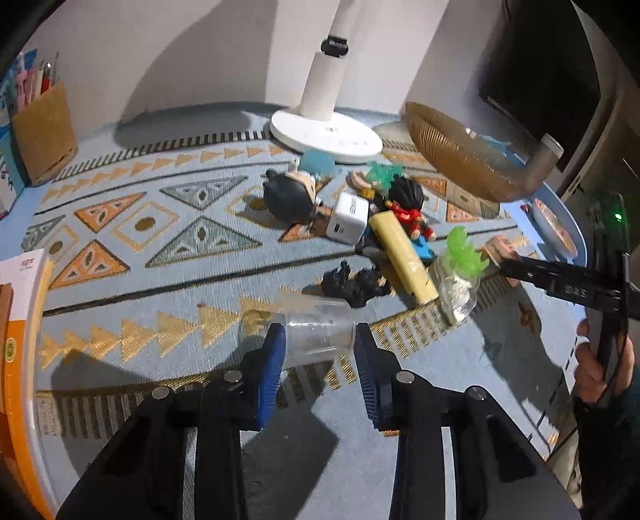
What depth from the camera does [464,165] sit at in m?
0.261

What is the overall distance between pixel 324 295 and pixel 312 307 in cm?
2.8

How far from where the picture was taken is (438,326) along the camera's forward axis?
0.168 m

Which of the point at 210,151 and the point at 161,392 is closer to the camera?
the point at 161,392

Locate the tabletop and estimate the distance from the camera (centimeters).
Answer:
[143,370], 10.3 centimeters

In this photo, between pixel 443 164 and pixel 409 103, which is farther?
pixel 409 103

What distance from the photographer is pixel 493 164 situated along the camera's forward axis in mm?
389

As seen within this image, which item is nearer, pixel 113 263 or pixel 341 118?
pixel 113 263

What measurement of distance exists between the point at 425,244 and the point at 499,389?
0.147 m

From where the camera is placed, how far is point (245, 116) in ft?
0.996

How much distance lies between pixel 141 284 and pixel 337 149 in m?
0.239

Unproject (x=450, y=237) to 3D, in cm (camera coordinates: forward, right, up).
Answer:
(18.6, 11.2, 2.5)

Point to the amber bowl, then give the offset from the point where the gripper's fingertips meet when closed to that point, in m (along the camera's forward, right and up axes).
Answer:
[456,156], offset (0.129, 0.181, 0.178)

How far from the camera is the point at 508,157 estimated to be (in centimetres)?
50.9

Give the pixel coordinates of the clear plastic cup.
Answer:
[316,332]

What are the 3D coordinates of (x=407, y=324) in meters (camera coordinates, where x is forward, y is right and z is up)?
(0.163, 0.064, -0.041)

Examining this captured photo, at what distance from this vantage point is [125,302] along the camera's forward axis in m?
0.121

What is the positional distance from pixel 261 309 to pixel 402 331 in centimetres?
9.5

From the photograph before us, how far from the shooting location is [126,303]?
0.121 metres

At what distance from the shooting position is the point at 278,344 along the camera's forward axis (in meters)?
0.104
